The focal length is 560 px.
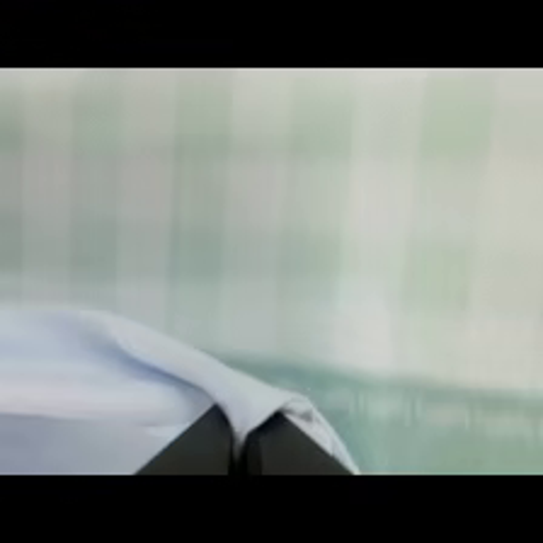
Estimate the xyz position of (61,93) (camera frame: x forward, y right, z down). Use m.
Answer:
(0.403, -0.126, -0.151)

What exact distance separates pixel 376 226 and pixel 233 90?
5.14 inches

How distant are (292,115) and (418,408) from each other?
8.10 inches

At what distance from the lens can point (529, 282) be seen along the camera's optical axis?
1.087ft

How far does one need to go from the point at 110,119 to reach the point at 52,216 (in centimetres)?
8.4

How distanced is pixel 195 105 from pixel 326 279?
0.15 metres

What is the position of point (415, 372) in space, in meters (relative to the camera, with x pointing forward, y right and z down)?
(0.355, 0.115, 0.045)

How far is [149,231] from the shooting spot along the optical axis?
397 millimetres

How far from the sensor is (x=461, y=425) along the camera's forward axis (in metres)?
0.35

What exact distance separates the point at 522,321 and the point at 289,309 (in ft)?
0.47

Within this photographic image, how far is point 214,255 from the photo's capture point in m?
0.39

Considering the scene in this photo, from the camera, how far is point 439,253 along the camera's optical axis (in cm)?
34.3

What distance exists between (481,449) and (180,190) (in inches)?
10.19

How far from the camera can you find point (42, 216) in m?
0.42

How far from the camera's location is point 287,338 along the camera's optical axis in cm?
37.7

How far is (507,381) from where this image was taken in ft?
1.12

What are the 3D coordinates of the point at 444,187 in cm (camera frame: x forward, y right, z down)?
(33.9, 12.7, -6.9)

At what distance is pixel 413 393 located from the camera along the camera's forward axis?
1.168 feet
